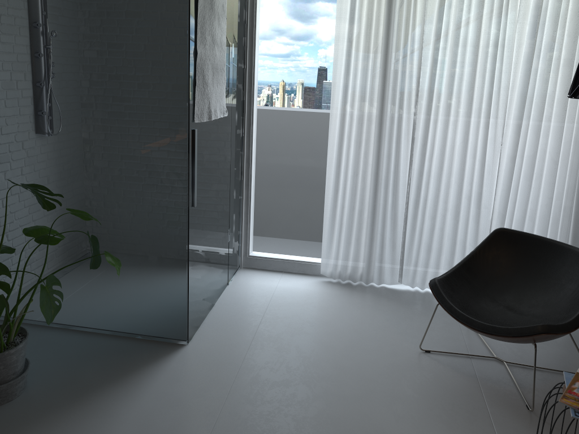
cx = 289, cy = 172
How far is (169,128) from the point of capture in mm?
2706

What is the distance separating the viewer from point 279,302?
11.6 feet

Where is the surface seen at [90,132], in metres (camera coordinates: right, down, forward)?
(-1.11, -0.22, 2.79)

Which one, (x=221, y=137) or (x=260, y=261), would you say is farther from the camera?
(x=260, y=261)

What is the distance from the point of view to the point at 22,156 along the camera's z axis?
9.47 feet

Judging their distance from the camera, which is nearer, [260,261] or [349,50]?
[349,50]

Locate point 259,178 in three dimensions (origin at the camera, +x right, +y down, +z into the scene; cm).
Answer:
(-24, 5, 399)

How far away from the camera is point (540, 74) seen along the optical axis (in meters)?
3.42

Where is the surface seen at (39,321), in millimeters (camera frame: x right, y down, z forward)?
(-1549, 922, 3093)

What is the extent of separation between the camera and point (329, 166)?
148 inches

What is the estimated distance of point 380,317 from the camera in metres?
3.38

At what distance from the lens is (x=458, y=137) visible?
3.60m

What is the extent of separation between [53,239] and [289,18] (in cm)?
222

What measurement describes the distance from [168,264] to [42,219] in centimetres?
81

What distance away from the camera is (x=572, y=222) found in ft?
11.7

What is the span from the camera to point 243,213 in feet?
13.1

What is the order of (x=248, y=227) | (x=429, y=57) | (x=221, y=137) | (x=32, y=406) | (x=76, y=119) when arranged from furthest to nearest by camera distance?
(x=248, y=227) > (x=429, y=57) > (x=221, y=137) > (x=76, y=119) > (x=32, y=406)

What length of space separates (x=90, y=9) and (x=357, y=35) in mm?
1775

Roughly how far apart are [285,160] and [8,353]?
2255 millimetres

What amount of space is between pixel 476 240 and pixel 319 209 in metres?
1.19

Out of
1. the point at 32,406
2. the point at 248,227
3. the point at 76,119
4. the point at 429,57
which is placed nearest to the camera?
the point at 32,406

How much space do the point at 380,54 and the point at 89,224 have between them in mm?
2254

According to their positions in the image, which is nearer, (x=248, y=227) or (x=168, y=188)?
(x=168, y=188)
